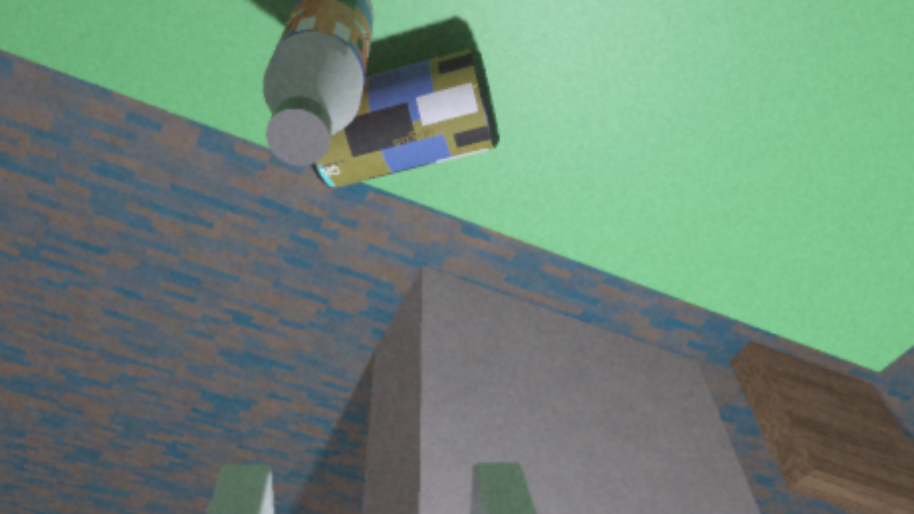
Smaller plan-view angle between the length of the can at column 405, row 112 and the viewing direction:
79 deg
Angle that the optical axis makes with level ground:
52 deg
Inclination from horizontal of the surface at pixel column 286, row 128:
0 deg
